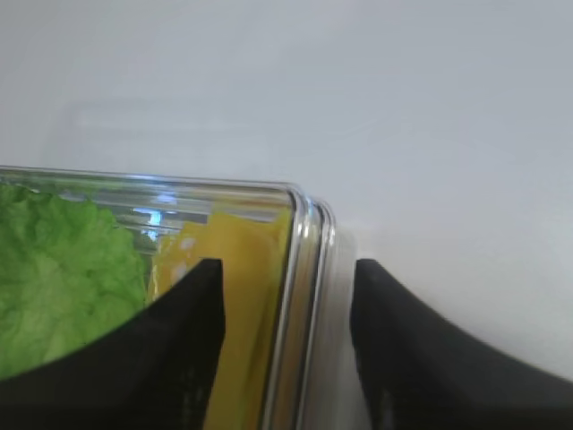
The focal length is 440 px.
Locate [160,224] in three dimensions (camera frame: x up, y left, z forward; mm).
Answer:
(-11, 62, 210)

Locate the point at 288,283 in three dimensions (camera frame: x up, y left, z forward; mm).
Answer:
(-26, 0, 136)

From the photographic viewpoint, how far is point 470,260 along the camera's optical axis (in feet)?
0.570

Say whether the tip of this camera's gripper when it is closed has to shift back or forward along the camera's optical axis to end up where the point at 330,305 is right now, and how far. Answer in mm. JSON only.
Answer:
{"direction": "forward", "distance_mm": 69}

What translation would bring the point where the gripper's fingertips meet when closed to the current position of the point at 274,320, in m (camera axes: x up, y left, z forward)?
(-0.012, 0.004, 0.013)

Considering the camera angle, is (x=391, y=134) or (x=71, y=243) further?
(x=71, y=243)

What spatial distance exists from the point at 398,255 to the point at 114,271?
132mm

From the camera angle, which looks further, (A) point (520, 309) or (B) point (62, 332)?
(B) point (62, 332)

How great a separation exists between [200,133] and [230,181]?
38 millimetres

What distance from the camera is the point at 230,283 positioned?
6.26 inches

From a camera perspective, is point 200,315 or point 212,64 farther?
point 212,64

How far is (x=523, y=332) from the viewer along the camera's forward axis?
16.1 centimetres

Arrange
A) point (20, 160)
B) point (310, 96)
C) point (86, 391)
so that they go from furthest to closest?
1. point (20, 160)
2. point (310, 96)
3. point (86, 391)

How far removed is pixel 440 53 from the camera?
19.7 cm

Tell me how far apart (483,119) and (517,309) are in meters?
0.077

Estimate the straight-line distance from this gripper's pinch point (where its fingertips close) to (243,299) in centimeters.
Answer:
3.1

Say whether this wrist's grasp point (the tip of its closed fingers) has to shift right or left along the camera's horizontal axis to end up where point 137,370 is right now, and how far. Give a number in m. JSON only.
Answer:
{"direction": "left", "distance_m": 0.021}

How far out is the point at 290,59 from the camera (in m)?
0.231

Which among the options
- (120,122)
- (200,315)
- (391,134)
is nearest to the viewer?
(200,315)

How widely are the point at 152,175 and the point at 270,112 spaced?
79 mm

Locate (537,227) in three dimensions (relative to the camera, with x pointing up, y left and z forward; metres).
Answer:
(-0.010, -0.094, 0.166)

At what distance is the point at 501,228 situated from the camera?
0.172 m

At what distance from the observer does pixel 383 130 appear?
201mm

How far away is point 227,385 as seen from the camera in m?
0.142

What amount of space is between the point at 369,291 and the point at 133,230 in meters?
0.149

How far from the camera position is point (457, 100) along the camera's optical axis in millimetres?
189

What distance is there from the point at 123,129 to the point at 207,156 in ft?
0.229
